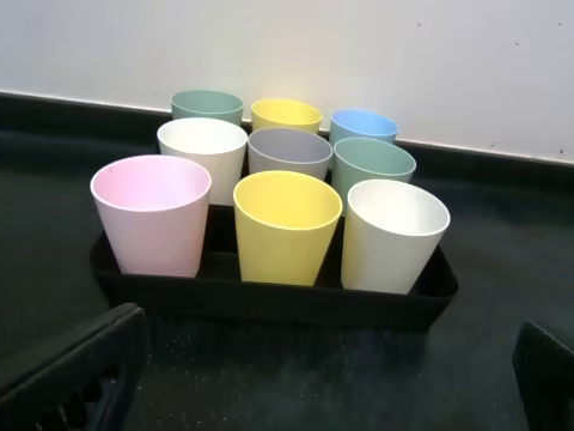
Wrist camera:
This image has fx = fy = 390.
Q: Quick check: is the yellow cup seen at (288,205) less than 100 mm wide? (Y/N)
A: Y
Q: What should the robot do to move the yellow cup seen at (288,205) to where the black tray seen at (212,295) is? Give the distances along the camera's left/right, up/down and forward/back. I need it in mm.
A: 49 to the left, 62 down, 41 back
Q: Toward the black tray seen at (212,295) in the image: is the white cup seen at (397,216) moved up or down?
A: down
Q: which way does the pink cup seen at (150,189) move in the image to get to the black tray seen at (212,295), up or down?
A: down
